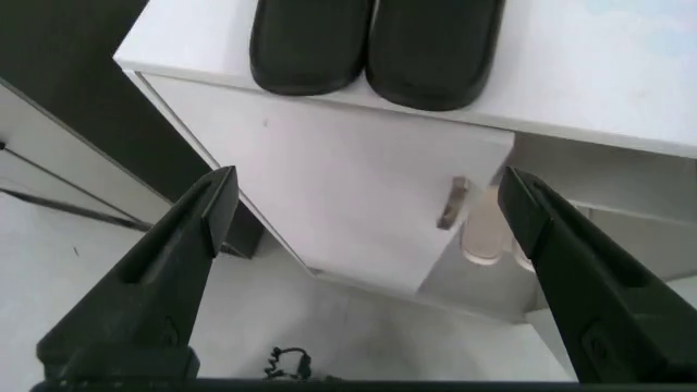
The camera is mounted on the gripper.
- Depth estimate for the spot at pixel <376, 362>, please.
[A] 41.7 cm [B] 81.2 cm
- [B] 81.2 cm
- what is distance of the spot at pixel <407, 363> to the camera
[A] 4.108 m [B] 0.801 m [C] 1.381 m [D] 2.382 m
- [B] 0.801 m
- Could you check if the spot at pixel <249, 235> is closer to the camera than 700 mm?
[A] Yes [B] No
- [B] No
